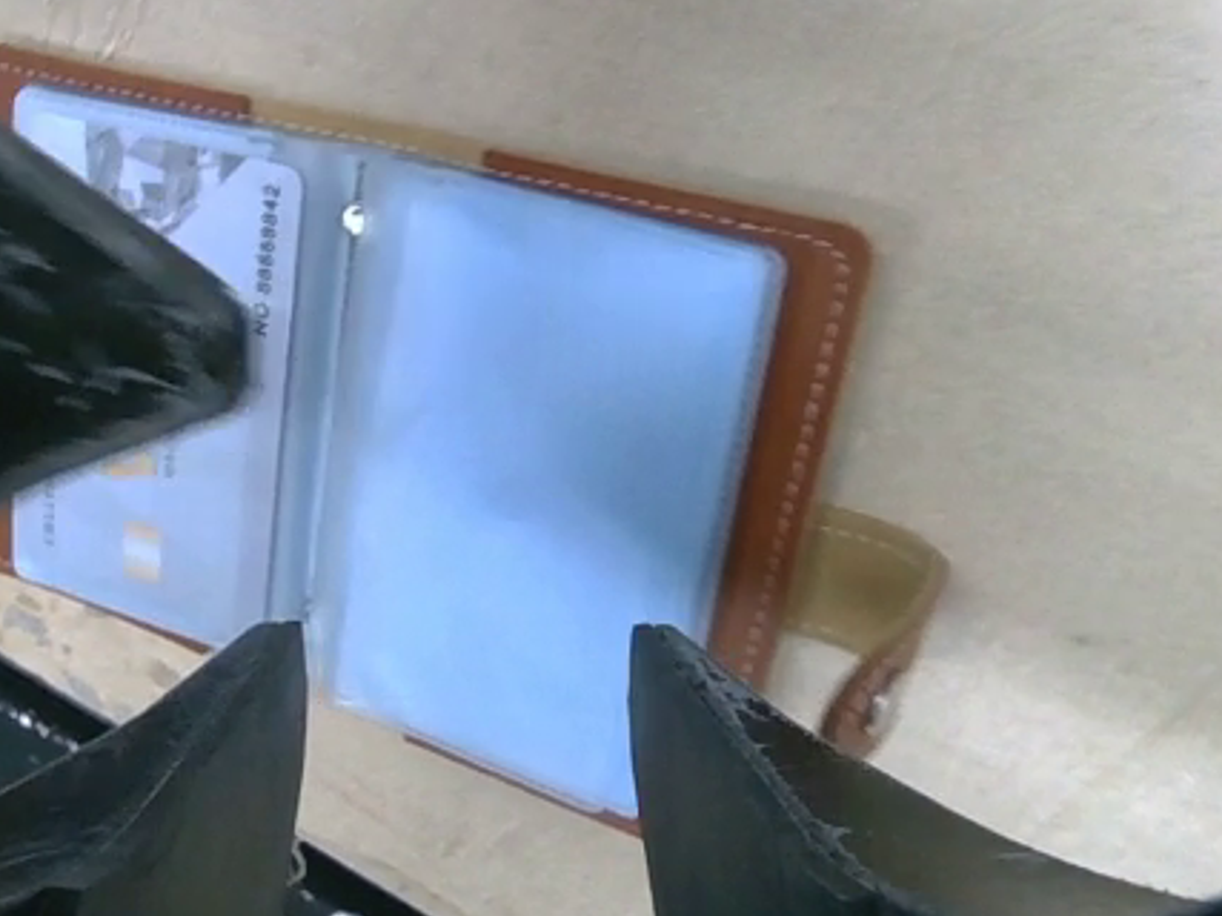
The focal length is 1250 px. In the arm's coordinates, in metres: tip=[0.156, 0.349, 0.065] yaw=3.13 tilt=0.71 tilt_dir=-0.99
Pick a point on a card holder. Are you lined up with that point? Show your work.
Card holder: pixel (510, 465)
Spot straight below the gripper: (593, 555)
Offset right in the picture: about -0.014 m
Offset up in the picture: about 0.013 m
Picture right, in the arm's axes = (cos(yaw), sin(yaw)) = (cos(3.13), sin(3.13)) = (-1.000, 0.012)
Picture up, in the arm's axes = (-sin(yaw), cos(yaw)) = (-0.012, -1.000)
Move = offset right * picture right + offset up * picture up = -0.014 * (-1.000, 0.012) + 0.013 * (-0.012, -1.000) = (0.014, -0.013) m
Goal = tip + move = (0.156, 0.349) + (0.014, -0.013) = (0.170, 0.336) m
Distance to move = sqrt(0.014^2 + (-0.013)^2) = 0.019 m
Lined up (within 0.02 m)? 0.019 < 0.02, so yes
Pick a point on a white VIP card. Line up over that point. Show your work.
White VIP card: pixel (138, 530)
Spot straight below the gripper: (593, 555)
Offset right in the picture: about -0.089 m
Offset up in the picture: about -0.008 m, after correcting for the viewing angle (in raw pixels, the point is above the landing spot)
Picture right, in the arm's axes = (cos(yaw), sin(yaw)) = (cos(3.13), sin(3.13)) = (-1.000, 0.012)
Picture up, in the arm's axes = (-sin(yaw), cos(yaw)) = (-0.012, -1.000)
Move = offset right * picture right + offset up * picture up = -0.089 * (-1.000, 0.012) + (-0.008) * (-0.012, -1.000) = (0.089, 0.007) m
Goal = tip + move = (0.156, 0.349) + (0.089, 0.007) = (0.245, 0.356) m
Distance to move = sqrt(0.089^2 + 0.007^2) = 0.089 m
Lined up to begin with (within 0.02 m)? 0.089 >= 0.02, so no
